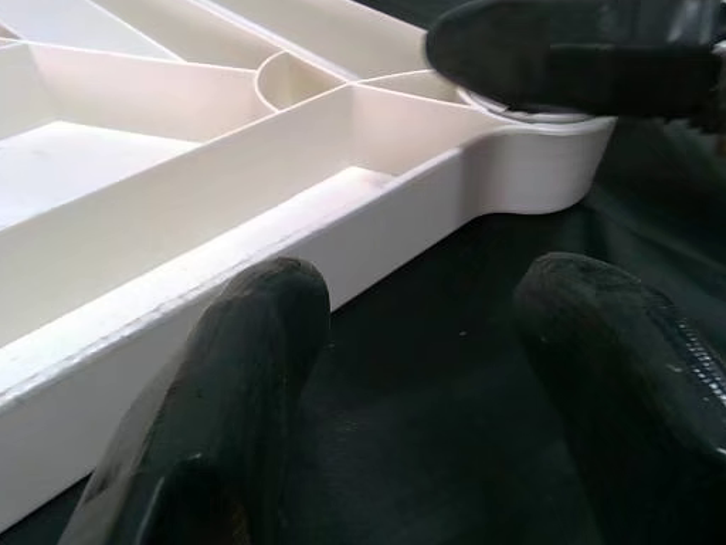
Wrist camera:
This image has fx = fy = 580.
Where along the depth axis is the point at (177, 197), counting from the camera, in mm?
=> 143
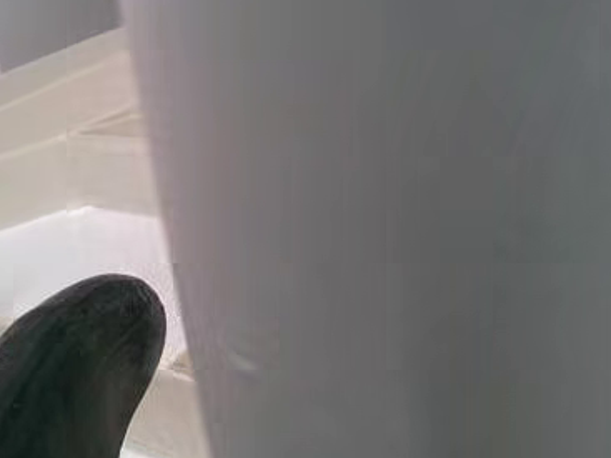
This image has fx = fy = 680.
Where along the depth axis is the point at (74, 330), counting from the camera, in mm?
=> 74
